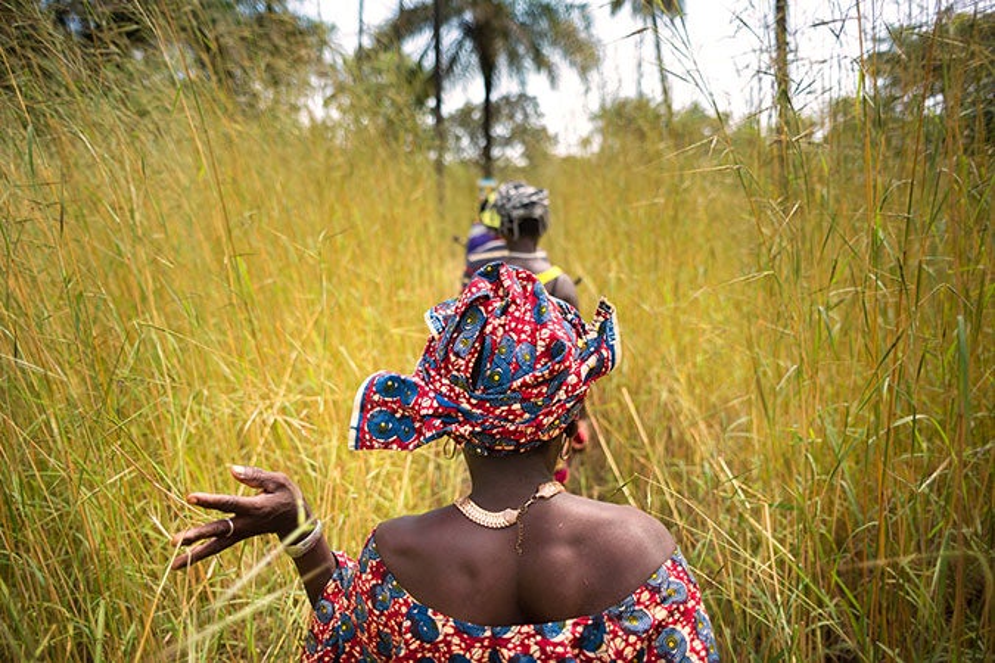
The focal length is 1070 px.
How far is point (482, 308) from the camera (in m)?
1.361
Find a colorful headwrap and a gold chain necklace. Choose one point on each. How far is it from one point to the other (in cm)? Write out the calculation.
Colorful headwrap: at (491, 372), depth ≈ 135.0 cm
Gold chain necklace: at (506, 513), depth ≈ 139.2 cm
Difference in the image plane ≈ 18.7 cm
Depth difference = 139.2 - 135.0 = 4.2 cm
Total distance = √(difference in the image plane² + depth difference²) = √(18.7² + 4.2²) = 19.2 cm
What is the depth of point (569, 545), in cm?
135.6
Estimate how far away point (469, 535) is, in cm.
138.5
